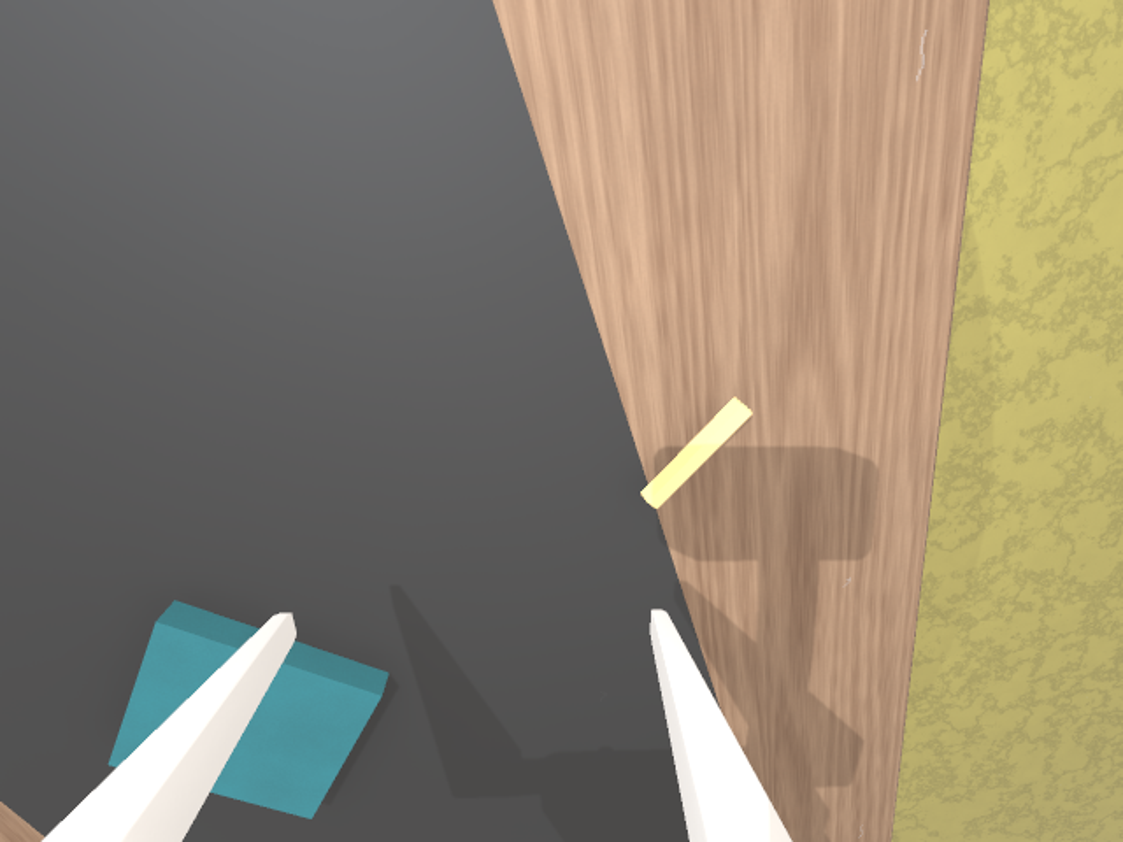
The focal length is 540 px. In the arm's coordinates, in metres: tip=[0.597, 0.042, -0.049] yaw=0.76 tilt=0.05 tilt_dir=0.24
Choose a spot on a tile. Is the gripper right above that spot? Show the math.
Tile: at (285, 723)
Spot straight below the gripper: (487, 520)
Gap right in the image ≈ -0.070 m
Gap up in the image ≈ -0.069 m
Image right, in the arm's axes = (cos(yaw), sin(yaw)) = (cos(0.76), sin(0.76)) = (0.725, 0.689)
Image up, in the arm's axes = (-sin(yaw), cos(yaw)) = (-0.689, 0.725)
Move = gap right · image right + gap up · image up = -0.070 · (0.725, 0.689) + (-0.069) · (-0.689, 0.725) = (-0.003, -0.098) m
New position = tip + move = (0.597, 0.042) + (-0.003, -0.098) = (0.594, -0.056) m
Distance to move = √((-0.003)² + (-0.098)²) = 0.098 m
Lined up (within 0.02 m)? 0.098 ≥ 0.02, so no
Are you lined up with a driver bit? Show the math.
Driver bit: at (695, 453)
Spot straight below the gripper: (487, 520)
Gap right in the image ≈ 0.057 m
Gap up in the image ≈ 0.024 m
Image right, in the arm's axes = (cos(yaw), sin(yaw)) = (cos(0.76), sin(0.76)) = (0.725, 0.689)
Image up, in the arm's axes = (-sin(yaw), cos(yaw)) = (-0.689, 0.725)
Move = gap right · image right + gap up · image up = 0.057 · (0.725, 0.689) + 0.024 · (-0.689, 0.725) = (0.025, 0.057) m
New position = tip + move = (0.597, 0.042) + (0.025, 0.057) = (0.622, 0.099) m
Distance to move = √(0.025² + 0.057²) = 0.062 m
Lined up (within 0.02 m)? 0.062 ≥ 0.02, so no
